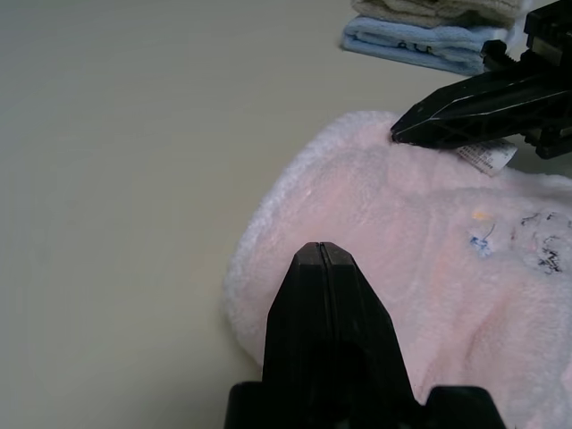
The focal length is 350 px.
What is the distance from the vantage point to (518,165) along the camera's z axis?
0.794ft

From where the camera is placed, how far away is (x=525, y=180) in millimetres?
193

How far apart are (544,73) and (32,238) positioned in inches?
11.97

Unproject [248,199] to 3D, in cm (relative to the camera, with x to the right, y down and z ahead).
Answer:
(-2.5, -1.3, 23.8)

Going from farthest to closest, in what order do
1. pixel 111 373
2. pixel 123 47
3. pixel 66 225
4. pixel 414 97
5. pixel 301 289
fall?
1. pixel 123 47
2. pixel 414 97
3. pixel 66 225
4. pixel 111 373
5. pixel 301 289

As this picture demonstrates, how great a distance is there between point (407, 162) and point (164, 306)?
15.6cm

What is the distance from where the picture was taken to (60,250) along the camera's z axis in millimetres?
218

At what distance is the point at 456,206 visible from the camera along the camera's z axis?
0.185 metres

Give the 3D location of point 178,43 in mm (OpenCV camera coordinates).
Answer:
(-133, -218, 433)

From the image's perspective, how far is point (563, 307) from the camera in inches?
5.67

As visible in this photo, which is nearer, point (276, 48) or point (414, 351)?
point (414, 351)

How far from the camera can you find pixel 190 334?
0.574ft

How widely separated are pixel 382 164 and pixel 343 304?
0.381 feet

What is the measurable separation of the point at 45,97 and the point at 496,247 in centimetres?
41.7

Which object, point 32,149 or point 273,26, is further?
point 273,26

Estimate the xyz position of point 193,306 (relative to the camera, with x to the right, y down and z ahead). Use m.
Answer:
(-0.048, 0.046, 0.186)

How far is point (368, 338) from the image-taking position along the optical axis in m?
0.096

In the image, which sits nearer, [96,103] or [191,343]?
[191,343]

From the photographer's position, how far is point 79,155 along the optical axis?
0.285 metres

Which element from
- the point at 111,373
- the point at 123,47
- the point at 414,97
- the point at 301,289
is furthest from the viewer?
the point at 123,47

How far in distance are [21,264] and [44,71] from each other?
0.967 ft

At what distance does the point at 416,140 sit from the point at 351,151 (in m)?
0.036

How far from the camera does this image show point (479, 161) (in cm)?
18.5
